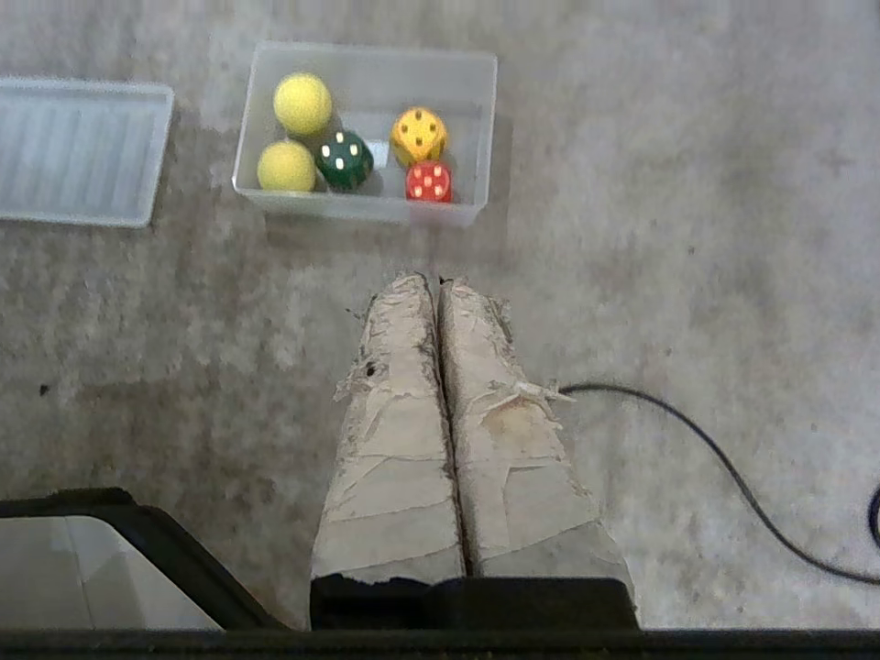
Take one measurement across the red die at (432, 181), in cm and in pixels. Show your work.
Real span ≈ 4.7 cm
Edge pixels: (406, 181), (451, 181)
Apparent span = 451 − 406 = 45 px
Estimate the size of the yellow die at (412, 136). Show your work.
Real span ≈ 6.2 cm
Edge pixels: (391, 142), (446, 127)
Apparent span = √((446 − 391)² + (142 − 127)²) = 57 px
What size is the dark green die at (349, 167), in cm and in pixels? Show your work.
Real span ≈ 5.7 cm
Edge pixels: (326, 141), (362, 182)
Apparent span = √((362 − 326)² + (182 − 141)²) = 55 px
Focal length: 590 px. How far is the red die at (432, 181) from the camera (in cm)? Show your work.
Depth = focal length × real span ÷ apparent span = 590 × 4.7 ÷ 45 = 61.6 cm
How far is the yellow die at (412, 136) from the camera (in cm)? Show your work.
Depth = focal length × real span ÷ apparent span = 590 × 6.2 ÷ 57 = 64.2 cm
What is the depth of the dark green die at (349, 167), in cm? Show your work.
Depth = focal length × real span ÷ apparent span = 590 × 5.7 ÷ 55 = 61.1 cm
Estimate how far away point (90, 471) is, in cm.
63.8
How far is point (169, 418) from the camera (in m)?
0.642
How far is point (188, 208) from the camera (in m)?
0.689
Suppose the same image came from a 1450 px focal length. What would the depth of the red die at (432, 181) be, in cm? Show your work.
Depth = focal length × real span ÷ apparent span = 1450 × 4.7 ÷ 45 = 151.4 cm
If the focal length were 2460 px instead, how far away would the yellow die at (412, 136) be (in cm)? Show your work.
Depth = focal length × real span ÷ apparent span = 2460 × 6.2 ÷ 57 = 267.6 cm
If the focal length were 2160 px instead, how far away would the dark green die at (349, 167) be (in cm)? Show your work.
Depth = focal length × real span ÷ apparent span = 2160 × 5.7 ÷ 55 = 223.9 cm
